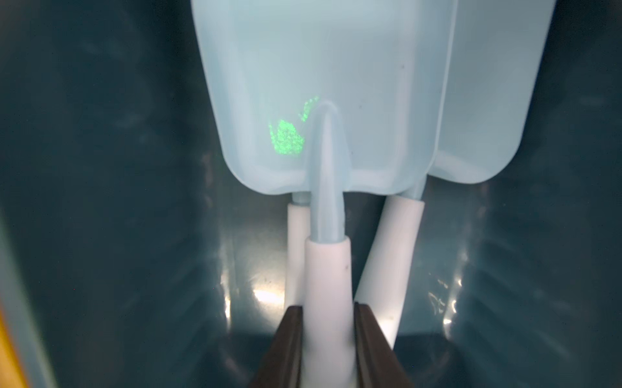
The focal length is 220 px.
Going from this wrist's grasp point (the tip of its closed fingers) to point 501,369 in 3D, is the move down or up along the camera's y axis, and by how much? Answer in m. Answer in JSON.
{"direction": "down", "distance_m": 0.032}

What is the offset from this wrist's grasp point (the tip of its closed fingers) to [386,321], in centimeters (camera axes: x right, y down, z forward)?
(2.7, 0.6, 1.0)

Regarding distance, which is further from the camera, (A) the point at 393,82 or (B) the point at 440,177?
(B) the point at 440,177

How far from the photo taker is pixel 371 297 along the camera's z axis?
0.107 meters

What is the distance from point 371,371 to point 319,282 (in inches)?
1.08

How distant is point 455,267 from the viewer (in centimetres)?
12.2

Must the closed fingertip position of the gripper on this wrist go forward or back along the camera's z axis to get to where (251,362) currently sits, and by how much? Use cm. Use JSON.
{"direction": "forward", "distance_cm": 2.7}

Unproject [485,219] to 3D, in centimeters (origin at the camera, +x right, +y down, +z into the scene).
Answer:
(8.8, 1.2, 11.6)

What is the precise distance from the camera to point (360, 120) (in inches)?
3.26

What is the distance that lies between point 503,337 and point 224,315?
14.4 cm

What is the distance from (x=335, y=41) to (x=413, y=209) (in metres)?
0.074

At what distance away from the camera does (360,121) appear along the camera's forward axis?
8.3 cm

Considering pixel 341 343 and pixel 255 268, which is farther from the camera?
pixel 255 268

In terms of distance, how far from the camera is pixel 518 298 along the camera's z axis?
105 mm

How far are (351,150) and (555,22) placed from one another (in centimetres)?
9.8

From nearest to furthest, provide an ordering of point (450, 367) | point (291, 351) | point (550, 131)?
1. point (291, 351)
2. point (550, 131)
3. point (450, 367)

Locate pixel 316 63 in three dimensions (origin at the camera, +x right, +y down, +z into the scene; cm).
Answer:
(-0.1, -4.3, 7.7)

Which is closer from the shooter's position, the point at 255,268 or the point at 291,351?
the point at 291,351

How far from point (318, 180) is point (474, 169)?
7.6 cm

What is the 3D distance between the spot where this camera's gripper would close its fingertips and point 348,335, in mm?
20

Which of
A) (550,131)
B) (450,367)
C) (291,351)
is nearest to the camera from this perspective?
(291,351)

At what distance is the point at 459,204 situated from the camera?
114 millimetres

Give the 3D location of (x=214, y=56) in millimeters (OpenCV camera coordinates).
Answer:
(-35, -44, 74)

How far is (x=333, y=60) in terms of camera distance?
77mm

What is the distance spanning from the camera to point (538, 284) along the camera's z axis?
97mm

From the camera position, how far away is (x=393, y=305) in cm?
10.5
